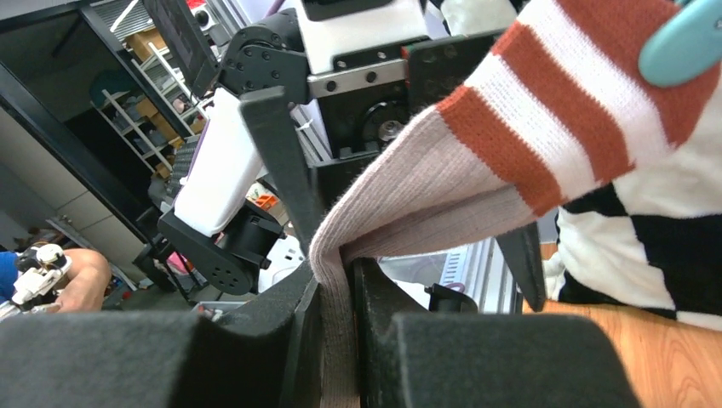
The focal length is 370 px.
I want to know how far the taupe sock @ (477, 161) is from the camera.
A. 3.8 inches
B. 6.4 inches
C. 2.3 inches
A
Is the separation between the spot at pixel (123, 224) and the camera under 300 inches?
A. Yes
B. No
A
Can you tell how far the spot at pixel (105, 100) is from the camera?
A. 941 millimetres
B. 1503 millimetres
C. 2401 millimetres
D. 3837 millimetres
D
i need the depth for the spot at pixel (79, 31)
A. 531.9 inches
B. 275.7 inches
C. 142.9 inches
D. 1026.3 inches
C
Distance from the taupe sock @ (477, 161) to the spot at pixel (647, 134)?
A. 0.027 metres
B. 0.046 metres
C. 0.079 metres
B
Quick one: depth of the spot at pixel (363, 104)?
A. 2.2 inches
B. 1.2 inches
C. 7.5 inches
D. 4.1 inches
C
